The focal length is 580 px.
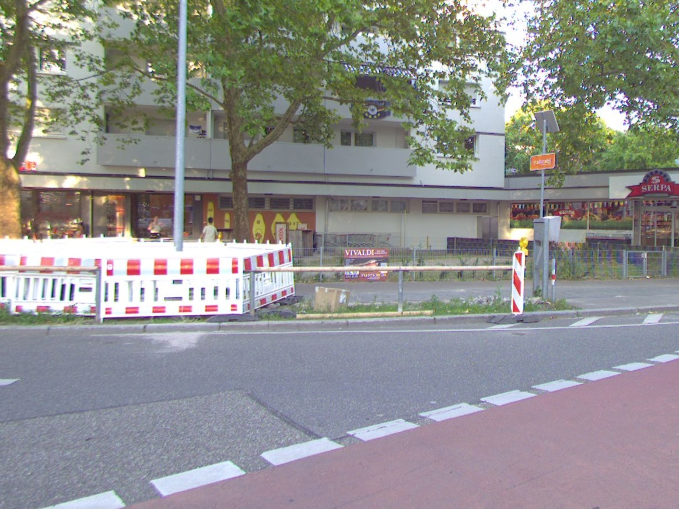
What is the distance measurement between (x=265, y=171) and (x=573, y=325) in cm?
2187

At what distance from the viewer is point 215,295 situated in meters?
12.5

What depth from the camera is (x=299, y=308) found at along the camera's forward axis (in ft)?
33.8

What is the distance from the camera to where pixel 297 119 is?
24936 millimetres

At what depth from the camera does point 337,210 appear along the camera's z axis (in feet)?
98.2

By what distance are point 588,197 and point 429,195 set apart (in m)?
8.25

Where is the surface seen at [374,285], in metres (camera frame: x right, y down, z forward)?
(0.90, 0.74, 14.33)

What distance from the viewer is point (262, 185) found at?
27236 mm

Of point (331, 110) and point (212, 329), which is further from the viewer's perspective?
point (331, 110)

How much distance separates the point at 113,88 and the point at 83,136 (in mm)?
2515

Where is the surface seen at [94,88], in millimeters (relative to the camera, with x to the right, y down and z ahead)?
(-11062, -7313, 27467)

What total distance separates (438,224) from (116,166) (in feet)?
52.7

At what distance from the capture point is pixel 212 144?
28.2 m

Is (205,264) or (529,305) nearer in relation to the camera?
(205,264)

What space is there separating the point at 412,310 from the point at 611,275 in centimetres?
969

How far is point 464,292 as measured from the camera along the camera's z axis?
12854 mm

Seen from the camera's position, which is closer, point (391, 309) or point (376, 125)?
point (391, 309)

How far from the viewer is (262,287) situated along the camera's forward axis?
10.4 metres

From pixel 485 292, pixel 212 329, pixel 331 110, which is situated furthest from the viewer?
pixel 331 110

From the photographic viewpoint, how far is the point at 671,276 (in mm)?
16973

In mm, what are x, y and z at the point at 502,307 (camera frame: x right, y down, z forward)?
(3006, 944, 10450)

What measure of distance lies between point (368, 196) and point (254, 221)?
602 centimetres

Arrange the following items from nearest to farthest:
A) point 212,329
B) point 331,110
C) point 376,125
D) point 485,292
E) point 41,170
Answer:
point 212,329, point 485,292, point 331,110, point 41,170, point 376,125
